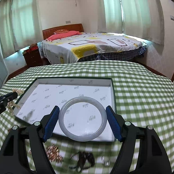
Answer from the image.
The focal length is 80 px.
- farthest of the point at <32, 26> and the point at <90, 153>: The point at <32, 26>.
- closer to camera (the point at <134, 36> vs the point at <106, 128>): The point at <106, 128>.
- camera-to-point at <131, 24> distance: 1.055m.
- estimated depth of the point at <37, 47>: 1.699m.
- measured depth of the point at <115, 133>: 0.073m.
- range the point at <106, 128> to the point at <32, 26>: 2.691m.
